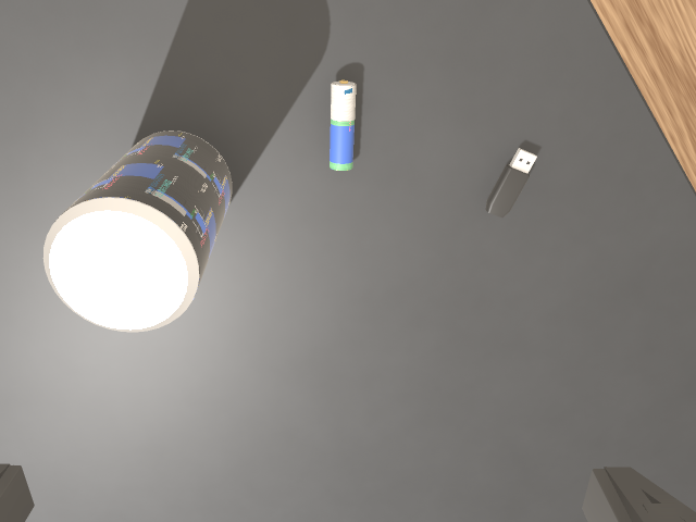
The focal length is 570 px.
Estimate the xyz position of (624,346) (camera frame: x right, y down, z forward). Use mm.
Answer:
(208, 64, 430)

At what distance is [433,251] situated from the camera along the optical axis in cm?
38.6

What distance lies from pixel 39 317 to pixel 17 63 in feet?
0.552

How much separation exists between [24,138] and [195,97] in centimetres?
10.5

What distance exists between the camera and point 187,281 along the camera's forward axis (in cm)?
25.0

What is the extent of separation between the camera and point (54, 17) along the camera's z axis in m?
0.311

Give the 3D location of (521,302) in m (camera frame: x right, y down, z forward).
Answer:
(0.124, 0.030, 0.408)

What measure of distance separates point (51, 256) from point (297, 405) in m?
0.244

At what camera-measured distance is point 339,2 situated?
31.5 centimetres

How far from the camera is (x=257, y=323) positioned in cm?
40.4

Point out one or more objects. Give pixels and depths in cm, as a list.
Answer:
- plug (510, 184): 35.8 cm
- can (141, 234): 23.9 cm
- battery (342, 125): 33.1 cm

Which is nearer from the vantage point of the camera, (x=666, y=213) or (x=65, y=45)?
(x=65, y=45)

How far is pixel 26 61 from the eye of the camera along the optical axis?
0.320 m

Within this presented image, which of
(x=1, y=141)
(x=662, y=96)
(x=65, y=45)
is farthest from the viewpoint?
(x=662, y=96)

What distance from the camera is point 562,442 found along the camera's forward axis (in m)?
0.471

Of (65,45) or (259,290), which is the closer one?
(65,45)

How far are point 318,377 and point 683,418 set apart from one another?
0.301 metres

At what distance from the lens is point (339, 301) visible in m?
0.400
